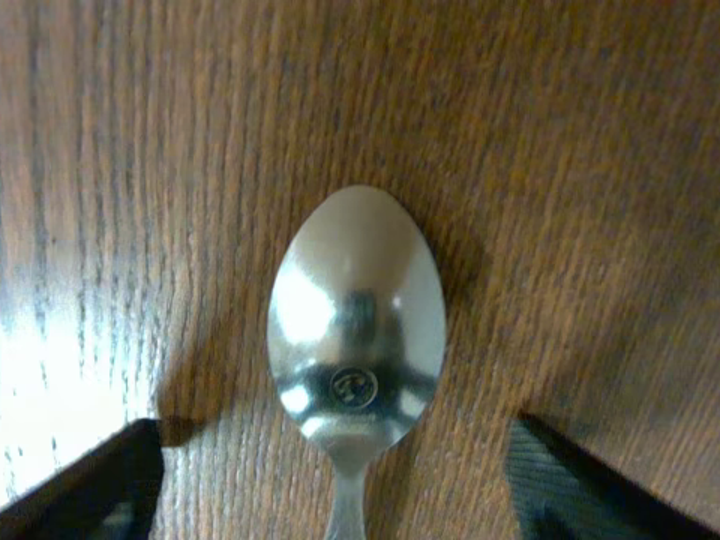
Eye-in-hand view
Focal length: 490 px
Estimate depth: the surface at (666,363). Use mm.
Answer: 92
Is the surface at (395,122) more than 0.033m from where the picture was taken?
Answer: yes
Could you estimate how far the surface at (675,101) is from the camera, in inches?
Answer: 2.9
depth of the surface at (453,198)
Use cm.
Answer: 7.9
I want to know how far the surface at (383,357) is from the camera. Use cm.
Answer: 7.5
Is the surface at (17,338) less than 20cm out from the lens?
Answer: yes
